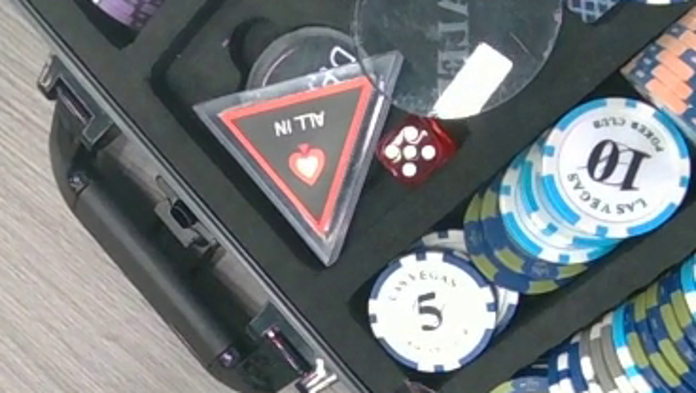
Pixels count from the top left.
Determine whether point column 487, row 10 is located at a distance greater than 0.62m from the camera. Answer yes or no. no
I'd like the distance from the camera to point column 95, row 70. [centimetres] 29cm
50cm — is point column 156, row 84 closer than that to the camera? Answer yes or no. yes
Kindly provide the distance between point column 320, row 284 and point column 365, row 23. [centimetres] 8cm
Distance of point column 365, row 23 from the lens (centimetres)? 26cm
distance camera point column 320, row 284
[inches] 11in
